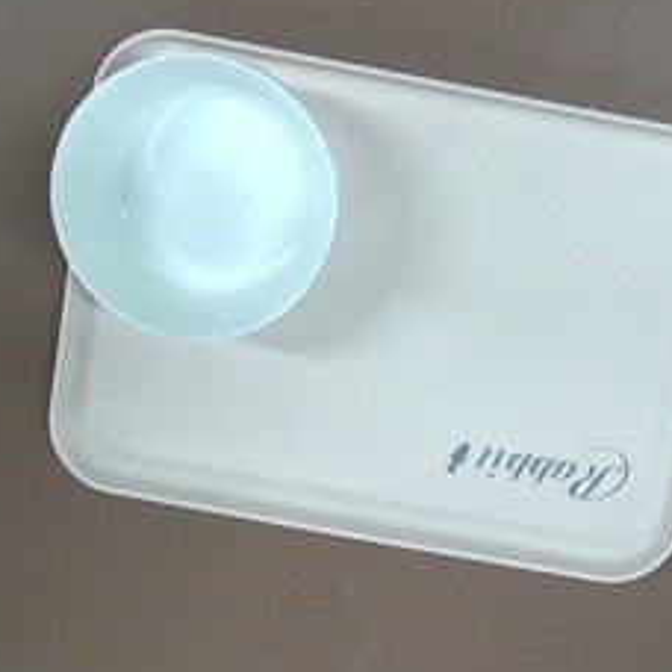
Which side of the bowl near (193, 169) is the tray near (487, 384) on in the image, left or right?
right
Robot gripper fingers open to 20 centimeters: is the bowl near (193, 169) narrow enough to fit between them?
yes
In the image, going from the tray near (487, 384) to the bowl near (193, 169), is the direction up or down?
up
